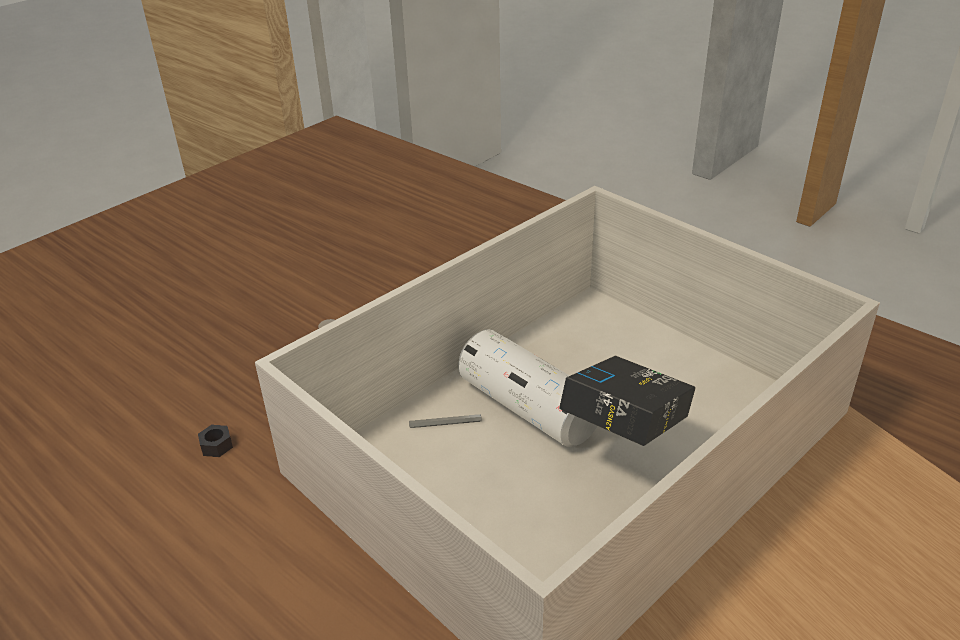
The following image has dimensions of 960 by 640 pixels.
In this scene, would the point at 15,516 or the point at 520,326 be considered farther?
the point at 520,326

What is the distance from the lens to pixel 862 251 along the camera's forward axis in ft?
7.172

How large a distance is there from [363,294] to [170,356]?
0.689 ft

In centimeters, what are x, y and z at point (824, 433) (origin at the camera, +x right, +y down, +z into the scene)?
(29.8, 9.8, 74.3)

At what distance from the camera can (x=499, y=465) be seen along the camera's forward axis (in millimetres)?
723

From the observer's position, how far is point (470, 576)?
21.11 inches

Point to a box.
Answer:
(627, 399)

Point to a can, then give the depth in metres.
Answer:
(522, 385), 0.736 metres

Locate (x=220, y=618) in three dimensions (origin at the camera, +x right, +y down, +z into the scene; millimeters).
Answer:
(-185, 213, 614)

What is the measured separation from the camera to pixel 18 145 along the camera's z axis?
2866mm

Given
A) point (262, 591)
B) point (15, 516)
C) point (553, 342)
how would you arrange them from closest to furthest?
1. point (262, 591)
2. point (15, 516)
3. point (553, 342)

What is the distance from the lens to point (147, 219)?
1095 mm

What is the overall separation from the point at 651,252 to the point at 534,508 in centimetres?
29.9

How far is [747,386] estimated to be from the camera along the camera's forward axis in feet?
2.610

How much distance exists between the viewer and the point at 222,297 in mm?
946

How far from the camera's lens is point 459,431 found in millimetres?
757

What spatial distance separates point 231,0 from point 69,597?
1.185 m

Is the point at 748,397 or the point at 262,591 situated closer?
the point at 262,591

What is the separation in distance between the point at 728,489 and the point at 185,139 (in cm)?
159.0
